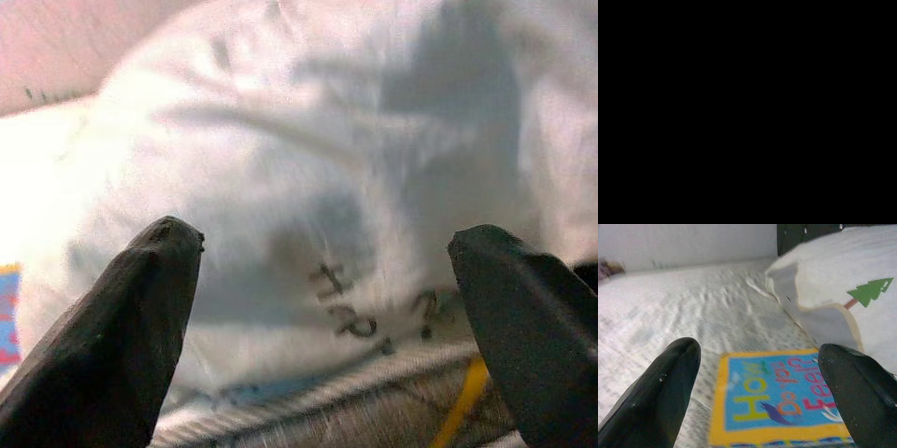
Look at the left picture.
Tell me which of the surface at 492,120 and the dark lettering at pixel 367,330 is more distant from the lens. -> The dark lettering at pixel 367,330
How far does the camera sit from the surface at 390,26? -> 0.133 m
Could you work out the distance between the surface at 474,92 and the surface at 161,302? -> 0.127 m
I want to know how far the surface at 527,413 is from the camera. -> 0.074 m
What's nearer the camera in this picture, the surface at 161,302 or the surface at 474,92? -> The surface at 161,302
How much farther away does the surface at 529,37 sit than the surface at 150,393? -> 0.057 m
